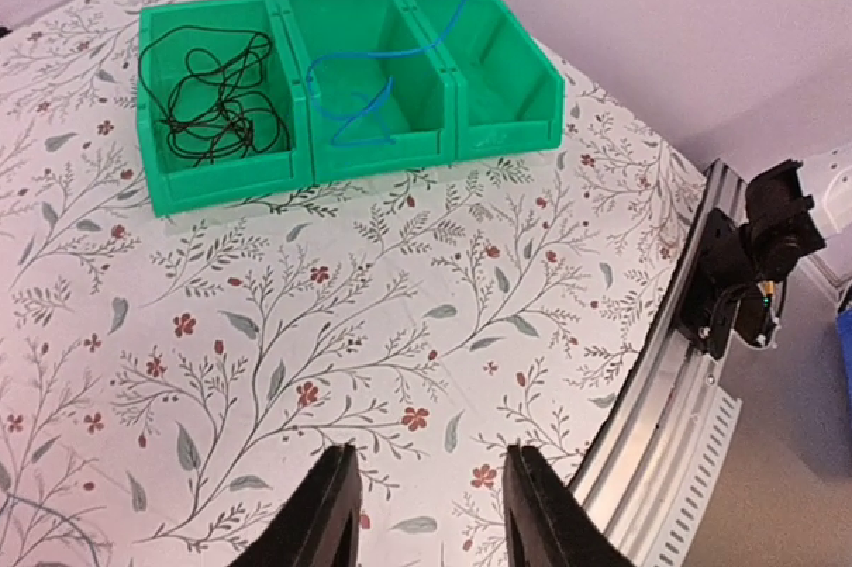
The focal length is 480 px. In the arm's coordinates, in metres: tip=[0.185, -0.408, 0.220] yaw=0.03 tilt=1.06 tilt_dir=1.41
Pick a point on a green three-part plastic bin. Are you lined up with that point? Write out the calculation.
Green three-part plastic bin: pixel (480, 96)
Going straight down, the gripper lands at: (326, 487)
Gap right in the picture ~ 0.123 m
Gap up in the picture ~ 0.379 m
Picture right, in the arm's axes = (cos(yaw), sin(yaw)) = (cos(0.03), sin(0.03)) = (1.000, 0.030)
Picture up, in the arm's axes = (-sin(yaw), cos(yaw)) = (-0.030, 1.000)
Move = gap right * picture right + gap up * picture up = 0.123 * (1.000, 0.030) + 0.379 * (-0.030, 1.000) = (0.112, 0.383) m
Target = tip + move = (0.185, -0.408) + (0.112, 0.383) = (0.297, -0.025) m
Distance to move = sqrt(0.112**2 + 0.383**2) = 0.399 m
Lined up (within 0.02 m)? 0.399 >= 0.02, so no
